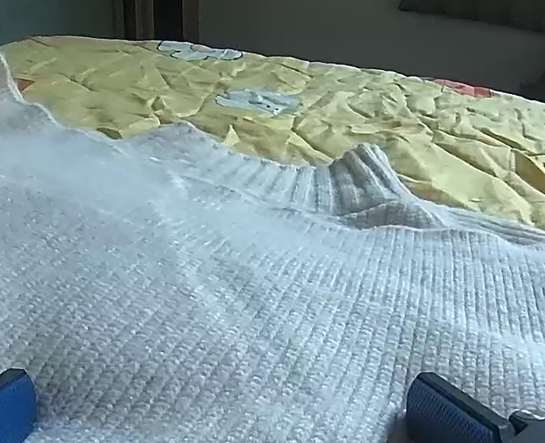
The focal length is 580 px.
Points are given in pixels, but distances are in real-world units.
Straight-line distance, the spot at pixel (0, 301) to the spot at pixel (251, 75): 0.424 meters.
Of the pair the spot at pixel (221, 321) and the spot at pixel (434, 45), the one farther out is the spot at pixel (434, 45).
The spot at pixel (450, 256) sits 0.222 meters from the camera.
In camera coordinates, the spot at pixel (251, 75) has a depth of 0.554 meters.
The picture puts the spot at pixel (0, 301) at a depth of 0.171 meters.
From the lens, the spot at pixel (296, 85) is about 0.530 meters away.
